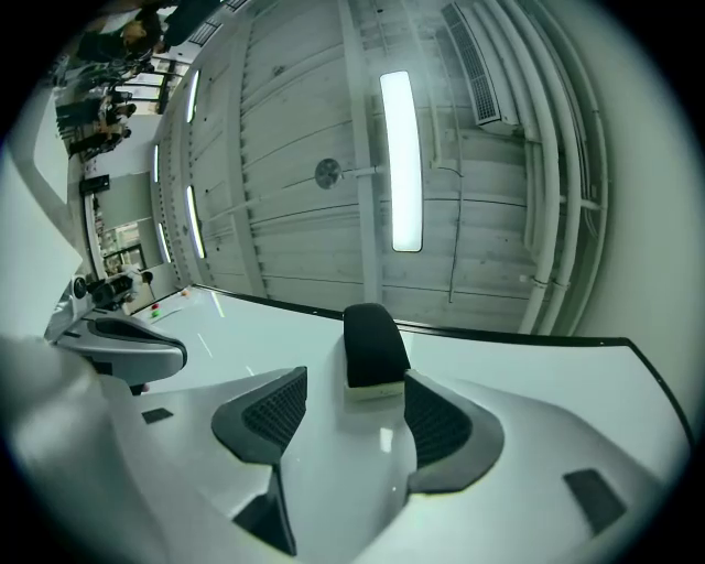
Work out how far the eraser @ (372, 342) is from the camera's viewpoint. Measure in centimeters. 14.3 centimeters
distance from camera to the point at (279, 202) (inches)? 63.7 inches
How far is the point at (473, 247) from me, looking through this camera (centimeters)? 108.3 centimeters
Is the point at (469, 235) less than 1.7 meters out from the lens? yes
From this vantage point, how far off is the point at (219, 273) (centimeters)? 277.5 centimeters
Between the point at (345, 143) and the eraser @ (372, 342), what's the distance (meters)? 1.604 meters
